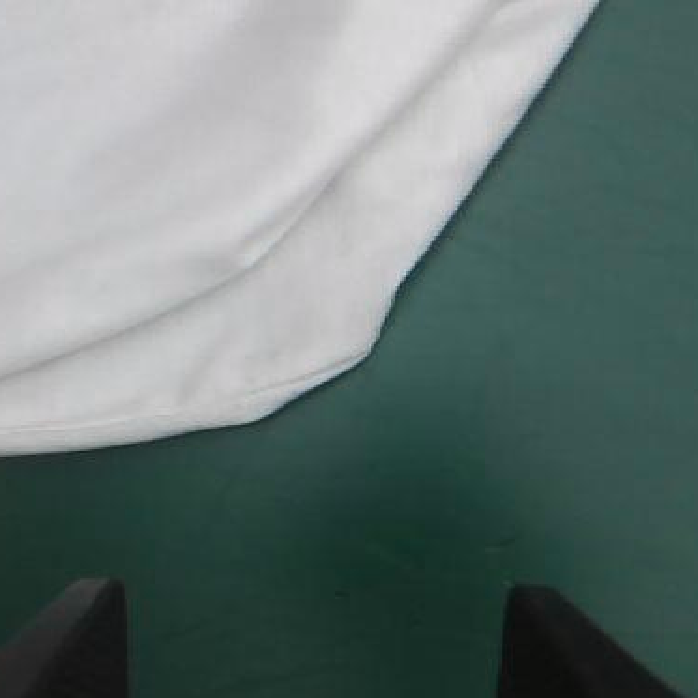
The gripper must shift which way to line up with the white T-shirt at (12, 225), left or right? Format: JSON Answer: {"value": "left"}
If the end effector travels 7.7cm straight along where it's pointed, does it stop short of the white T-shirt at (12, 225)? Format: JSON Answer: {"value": true}
